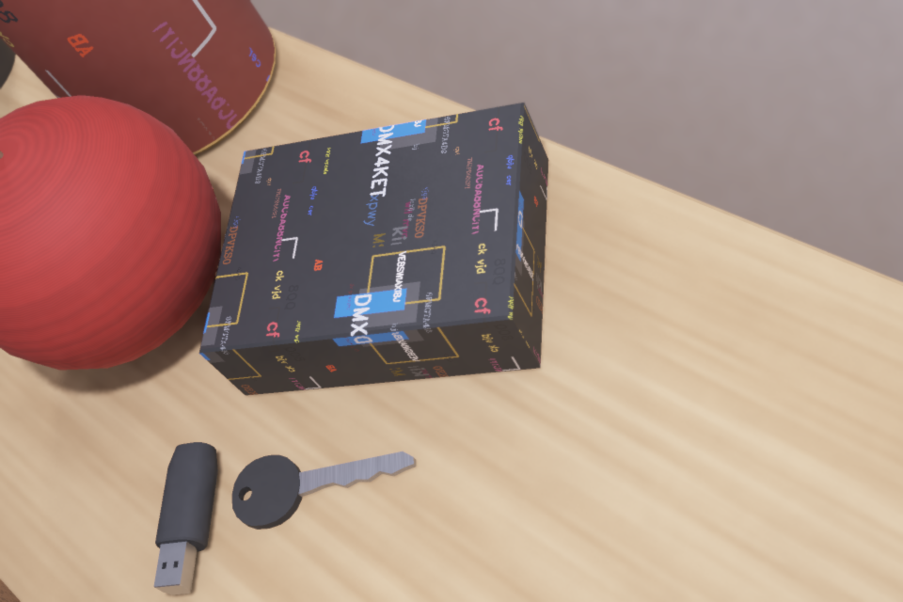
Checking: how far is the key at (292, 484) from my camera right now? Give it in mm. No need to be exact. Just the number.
296
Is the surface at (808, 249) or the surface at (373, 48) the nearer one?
surface at (808, 249)
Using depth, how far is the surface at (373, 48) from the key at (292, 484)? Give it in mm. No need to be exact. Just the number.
514
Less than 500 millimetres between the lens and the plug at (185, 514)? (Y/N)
Y
